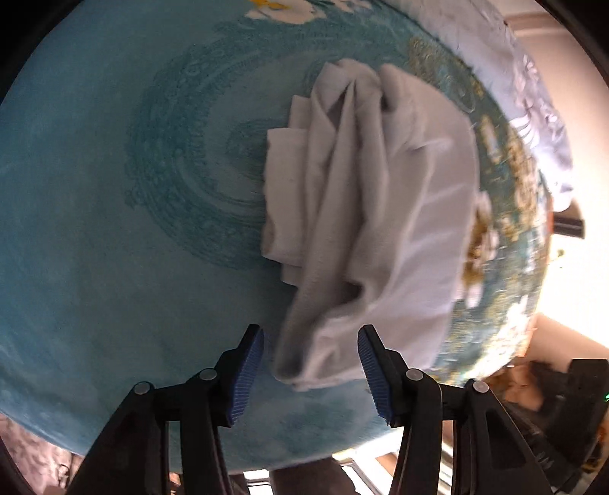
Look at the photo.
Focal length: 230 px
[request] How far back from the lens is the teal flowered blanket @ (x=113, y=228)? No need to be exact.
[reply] 109 millimetres
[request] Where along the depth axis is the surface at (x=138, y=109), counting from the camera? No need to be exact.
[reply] 101 millimetres
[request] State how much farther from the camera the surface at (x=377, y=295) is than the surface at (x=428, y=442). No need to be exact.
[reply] 92 millimetres
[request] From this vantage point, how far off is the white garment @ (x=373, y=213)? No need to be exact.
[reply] 131 millimetres
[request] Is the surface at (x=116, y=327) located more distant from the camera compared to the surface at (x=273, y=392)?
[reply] no
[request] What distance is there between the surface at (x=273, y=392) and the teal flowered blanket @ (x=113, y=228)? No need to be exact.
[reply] 177 millimetres
